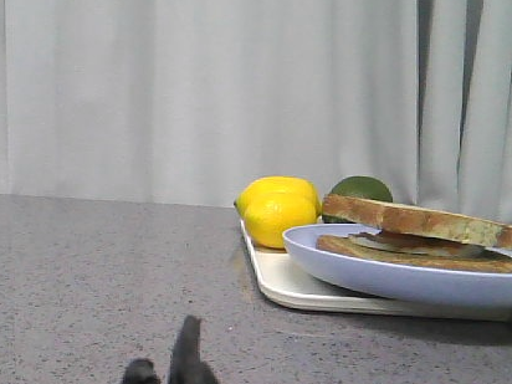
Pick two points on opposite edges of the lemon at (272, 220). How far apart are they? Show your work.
Real size ~ 6.4 cm
Endpoints: (251, 237), (302, 196)
Apparent size = sqrt((302 - 251)**2 + (237 - 196)**2) = 65 px
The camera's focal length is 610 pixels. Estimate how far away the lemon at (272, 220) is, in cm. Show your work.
Distance = focal length * real size / apparent size = 610 * 6.4 / 65 = 60.1 cm
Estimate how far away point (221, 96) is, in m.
0.75
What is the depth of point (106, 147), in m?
0.77
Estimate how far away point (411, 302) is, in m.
0.44
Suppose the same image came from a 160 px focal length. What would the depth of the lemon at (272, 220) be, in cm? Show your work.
Distance = focal length * real size / apparent size = 160 * 6.4 / 65 = 15.8 cm
